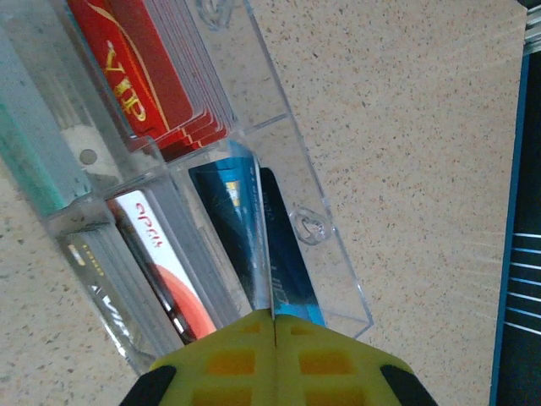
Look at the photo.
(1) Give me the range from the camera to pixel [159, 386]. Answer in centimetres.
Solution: 5.7 centimetres
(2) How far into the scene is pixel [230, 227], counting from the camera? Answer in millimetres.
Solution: 142 millimetres
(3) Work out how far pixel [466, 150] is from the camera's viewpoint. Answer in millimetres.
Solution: 344 millimetres
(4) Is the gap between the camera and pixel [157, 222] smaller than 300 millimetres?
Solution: yes
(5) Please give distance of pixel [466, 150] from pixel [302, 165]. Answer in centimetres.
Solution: 20.9 centimetres
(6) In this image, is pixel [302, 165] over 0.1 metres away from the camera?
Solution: yes
